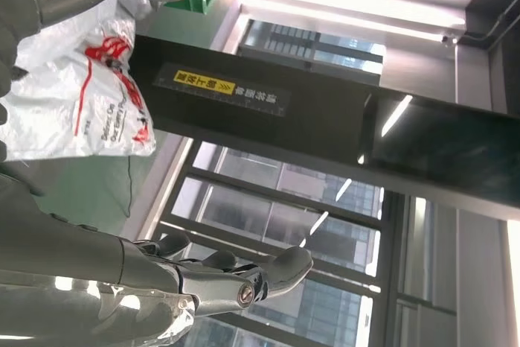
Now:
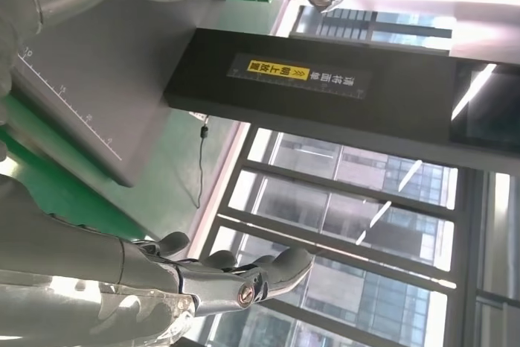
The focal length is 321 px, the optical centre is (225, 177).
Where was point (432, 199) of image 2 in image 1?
[365, 209]
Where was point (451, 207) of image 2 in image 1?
[379, 217]
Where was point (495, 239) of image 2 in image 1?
[414, 246]
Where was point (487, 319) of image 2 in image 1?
[406, 319]
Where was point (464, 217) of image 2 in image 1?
[389, 227]
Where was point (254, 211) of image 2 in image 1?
[198, 218]
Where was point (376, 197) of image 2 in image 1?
[315, 207]
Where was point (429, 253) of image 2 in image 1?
[362, 259]
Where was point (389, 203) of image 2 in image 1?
[326, 213]
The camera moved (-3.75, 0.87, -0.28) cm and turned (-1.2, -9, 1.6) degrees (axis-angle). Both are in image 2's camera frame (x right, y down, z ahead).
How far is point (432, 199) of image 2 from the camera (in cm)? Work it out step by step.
Match in image 1: (365, 209)
Lens distortion: small
Corrected for the turn = (365, 209) rotated by (1.2, 9, -1.6) degrees = (431, 200)
Disparity in x = 431 - 432 = -1 px, too small to triangulate
Depth ~ 259.7 cm
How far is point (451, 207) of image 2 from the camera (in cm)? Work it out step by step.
Match in image 1: (379, 217)
Lens distortion: small
Corrected for the turn = (379, 217) rotated by (1.2, 9, -1.6) degrees = (447, 208)
Disparity in x = 447 - 451 = -4 px, too small to triangulate
Depth ~ 252.3 cm
